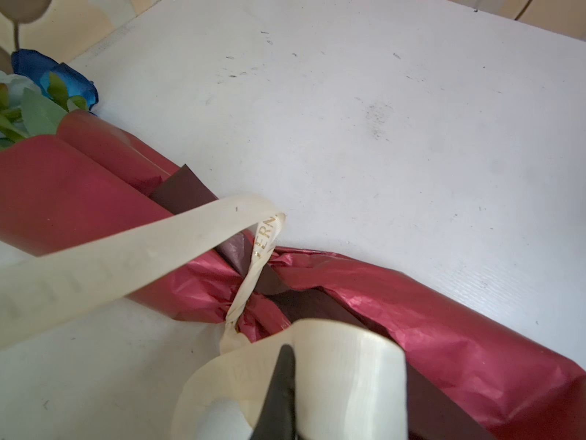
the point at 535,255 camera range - 22 centimeters.
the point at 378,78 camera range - 32 centimeters.
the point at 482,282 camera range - 21 centimeters.
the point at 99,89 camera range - 33 centimeters.
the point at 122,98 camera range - 32 centimeters.
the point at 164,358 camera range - 19 centimeters.
